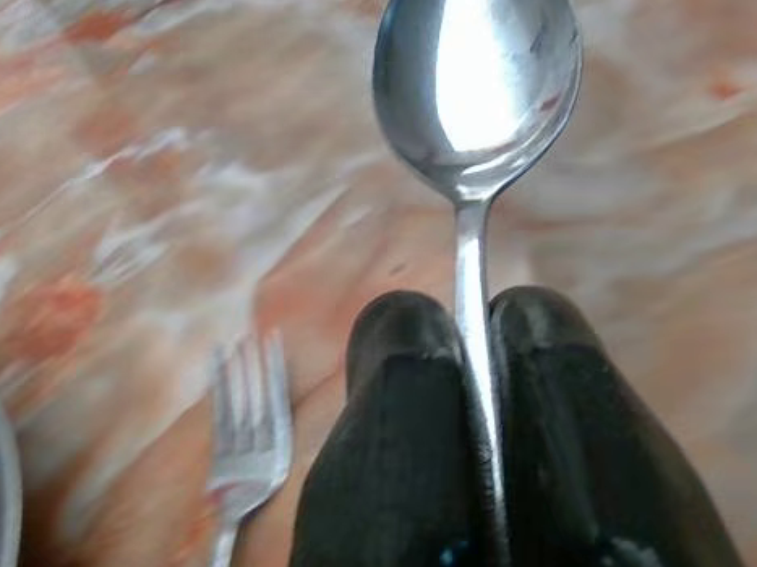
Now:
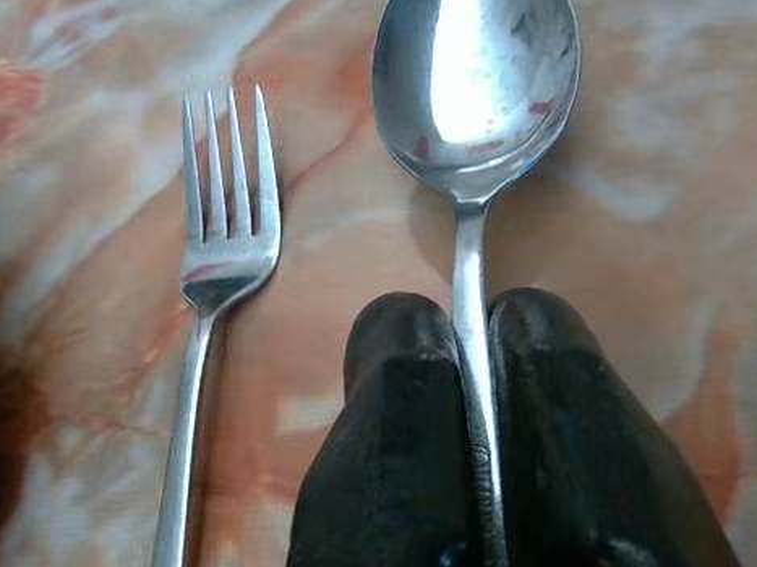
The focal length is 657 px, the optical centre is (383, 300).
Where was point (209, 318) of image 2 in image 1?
[229, 524]
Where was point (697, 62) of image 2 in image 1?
[612, 311]
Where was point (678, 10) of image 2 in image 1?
[599, 264]
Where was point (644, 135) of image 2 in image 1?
hidden
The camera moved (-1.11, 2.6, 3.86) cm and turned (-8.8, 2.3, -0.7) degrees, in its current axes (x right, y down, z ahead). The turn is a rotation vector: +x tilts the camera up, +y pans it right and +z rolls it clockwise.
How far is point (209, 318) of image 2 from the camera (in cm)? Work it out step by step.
In image 1: (229, 524)
Lens distortion: small
Corrected for the turn = (229, 524) rotated by (8.8, -2.3, 0.7) degrees = (205, 416)
Parallax in y = 416 - 318 = 98 px
Pixels from centre = 416 - 300 = 116 px
Depth = (focal length * move down - pixels from centre * move ahead) / parallax = (657 * 2.6 - 116 * 3.86) / 98 = (1708.2 - 447.76) / 98 = 1260.44 / 98 = 12.9 cm
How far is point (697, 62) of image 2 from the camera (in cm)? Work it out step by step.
In image 1: (612, 311)
Lens distortion: small
Corrected for the turn = (612, 311) rotated by (8.8, -2.3, 0.7) degrees = (585, 213)
Parallax in y = 213 - 62 = 151 px
Pixels from centre = 213 - 300 = -87 px
Depth = (focal length * move down - pixels from centre * move ahead) / parallax = (657 * 2.6 - (-87) * 3.86) / 151 = (1708.2 - (-335.82)) / 151 = 2044.02 / 151 = 13.5 cm
